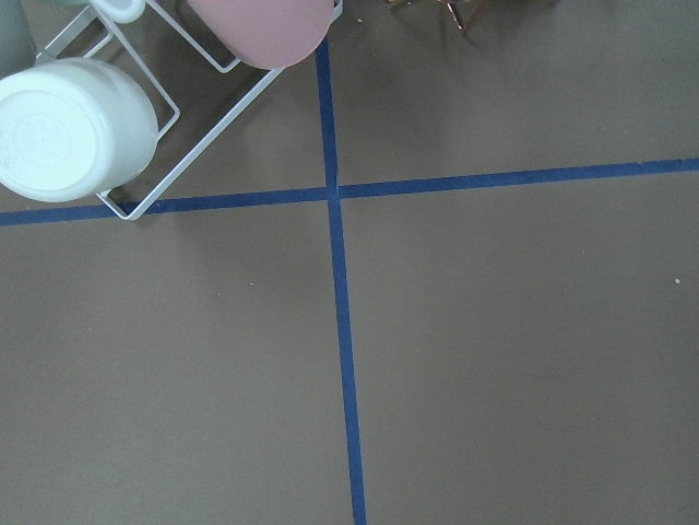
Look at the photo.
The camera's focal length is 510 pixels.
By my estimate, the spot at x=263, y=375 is thirty-nine centimetres from the camera.
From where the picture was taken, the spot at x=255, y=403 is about thirty-nine centimetres away.
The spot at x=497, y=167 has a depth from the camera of thirty-eight centimetres.
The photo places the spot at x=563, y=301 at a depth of thirty-nine centimetres.
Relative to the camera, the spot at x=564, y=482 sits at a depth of thirty-nine centimetres.
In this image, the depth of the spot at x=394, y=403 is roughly thirty-nine centimetres.
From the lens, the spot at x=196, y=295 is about thirty-eight centimetres away.
